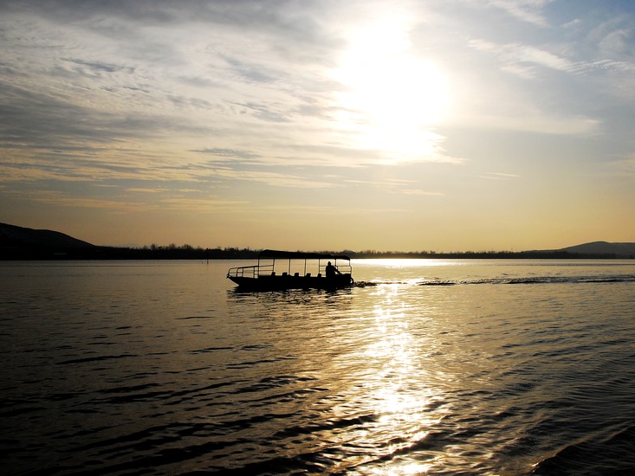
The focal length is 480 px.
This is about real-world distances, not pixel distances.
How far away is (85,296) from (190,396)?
46919 mm

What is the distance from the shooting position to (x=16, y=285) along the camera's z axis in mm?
75956

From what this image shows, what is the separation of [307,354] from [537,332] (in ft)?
55.2

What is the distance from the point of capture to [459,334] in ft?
104

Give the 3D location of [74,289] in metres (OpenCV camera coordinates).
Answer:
(-34.57, 7.35, 67.90)

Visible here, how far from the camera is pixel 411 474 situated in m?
11.0

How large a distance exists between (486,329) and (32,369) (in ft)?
90.6

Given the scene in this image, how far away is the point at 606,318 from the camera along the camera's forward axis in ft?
127

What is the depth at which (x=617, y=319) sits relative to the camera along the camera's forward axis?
125ft

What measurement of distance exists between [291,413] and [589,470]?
8.35 meters

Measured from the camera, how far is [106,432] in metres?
13.6

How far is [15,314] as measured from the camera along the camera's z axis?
40.1m

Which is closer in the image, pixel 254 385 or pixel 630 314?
pixel 254 385

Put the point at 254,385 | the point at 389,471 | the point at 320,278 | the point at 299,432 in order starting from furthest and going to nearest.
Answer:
the point at 320,278 > the point at 254,385 > the point at 299,432 > the point at 389,471

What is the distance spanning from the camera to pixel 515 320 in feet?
125

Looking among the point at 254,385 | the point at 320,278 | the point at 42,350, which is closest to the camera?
the point at 254,385

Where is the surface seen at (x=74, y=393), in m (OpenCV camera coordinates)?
(-8.94, 5.74, 17.62)

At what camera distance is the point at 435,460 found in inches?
463

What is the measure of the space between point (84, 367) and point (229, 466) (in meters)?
13.3

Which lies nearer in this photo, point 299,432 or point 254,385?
point 299,432

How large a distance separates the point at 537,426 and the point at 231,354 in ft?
49.9

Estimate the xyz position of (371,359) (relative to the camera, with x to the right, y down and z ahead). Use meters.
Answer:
(2.65, 6.02, 23.62)
